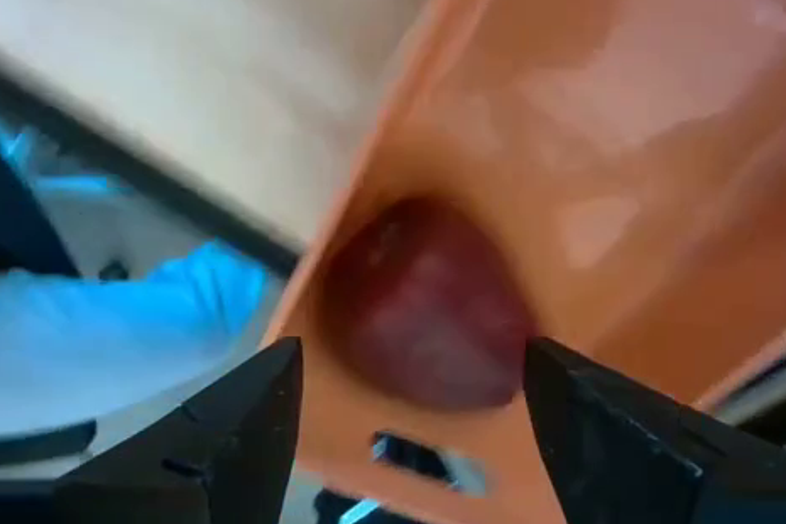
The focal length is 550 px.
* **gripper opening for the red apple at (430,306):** 3.0 inches.
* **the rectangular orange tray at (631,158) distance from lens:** 7.2 inches.
